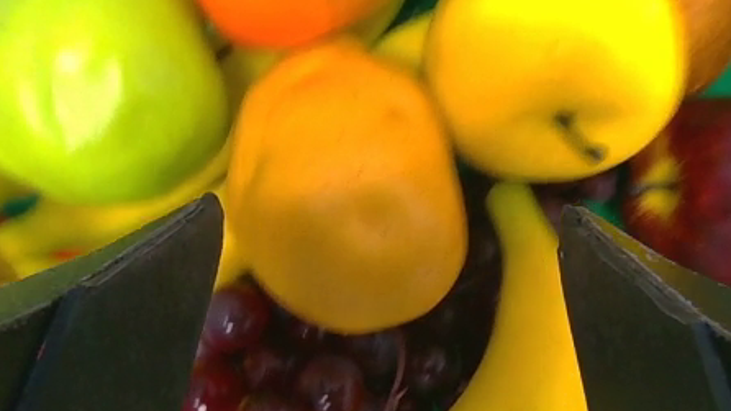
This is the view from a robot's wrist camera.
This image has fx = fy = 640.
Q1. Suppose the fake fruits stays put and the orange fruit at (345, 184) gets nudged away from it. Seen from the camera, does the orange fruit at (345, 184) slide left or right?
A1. Left

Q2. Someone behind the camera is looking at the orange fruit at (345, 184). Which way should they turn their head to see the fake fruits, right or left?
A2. Right

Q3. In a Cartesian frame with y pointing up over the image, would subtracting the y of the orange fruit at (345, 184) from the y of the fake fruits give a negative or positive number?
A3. Positive

